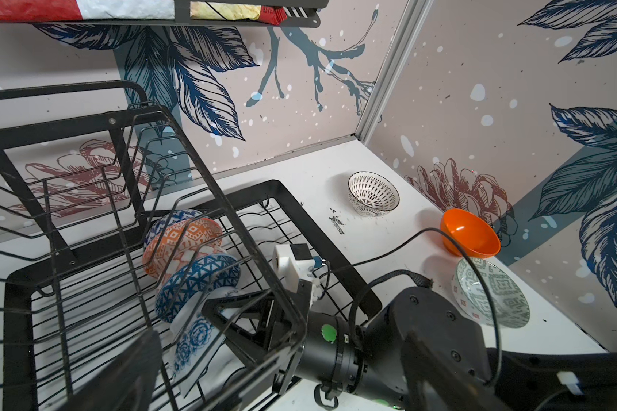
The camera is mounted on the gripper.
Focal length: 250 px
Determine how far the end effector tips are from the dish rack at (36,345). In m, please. Distance is 0.386 m.
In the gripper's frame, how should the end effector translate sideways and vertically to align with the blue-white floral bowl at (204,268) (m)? You'd move 0.088 m to the left and 0.115 m down.
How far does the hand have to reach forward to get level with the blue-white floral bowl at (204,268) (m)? It's 0.172 m.
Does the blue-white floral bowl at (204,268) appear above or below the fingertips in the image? The blue-white floral bowl at (204,268) appears above the fingertips in the image.
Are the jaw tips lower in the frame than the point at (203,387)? No.
